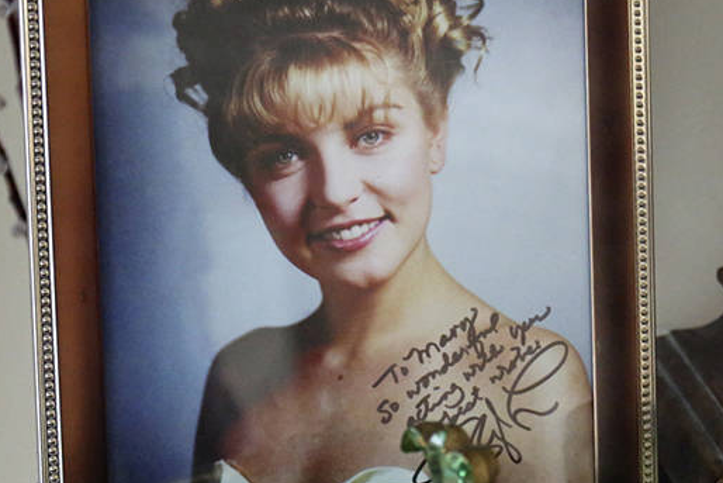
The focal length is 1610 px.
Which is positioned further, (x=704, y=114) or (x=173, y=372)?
(x=704, y=114)

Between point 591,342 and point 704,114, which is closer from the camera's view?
point 591,342

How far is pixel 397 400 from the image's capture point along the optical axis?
72 centimetres

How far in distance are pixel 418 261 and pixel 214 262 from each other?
9 centimetres

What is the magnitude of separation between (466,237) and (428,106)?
61mm

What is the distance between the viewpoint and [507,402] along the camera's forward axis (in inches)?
28.4

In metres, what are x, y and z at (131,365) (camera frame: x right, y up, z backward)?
(-0.10, -0.05, -0.71)

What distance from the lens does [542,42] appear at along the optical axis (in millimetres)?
720

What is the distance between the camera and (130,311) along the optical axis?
71cm

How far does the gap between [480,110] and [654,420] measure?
0.53ft

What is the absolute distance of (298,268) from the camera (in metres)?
0.72

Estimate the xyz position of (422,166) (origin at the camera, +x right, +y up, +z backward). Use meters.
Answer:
(0.03, 0.03, -0.72)

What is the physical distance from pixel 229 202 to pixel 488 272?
120 millimetres

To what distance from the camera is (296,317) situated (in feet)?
2.35

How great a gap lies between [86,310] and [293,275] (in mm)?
92

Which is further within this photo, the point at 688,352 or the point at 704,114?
the point at 704,114

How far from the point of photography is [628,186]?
725 millimetres

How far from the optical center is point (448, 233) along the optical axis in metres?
0.72

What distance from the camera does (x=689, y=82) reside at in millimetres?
965

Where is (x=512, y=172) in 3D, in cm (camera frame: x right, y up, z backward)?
(7, 3, -72)

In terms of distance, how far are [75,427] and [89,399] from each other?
0.04 feet
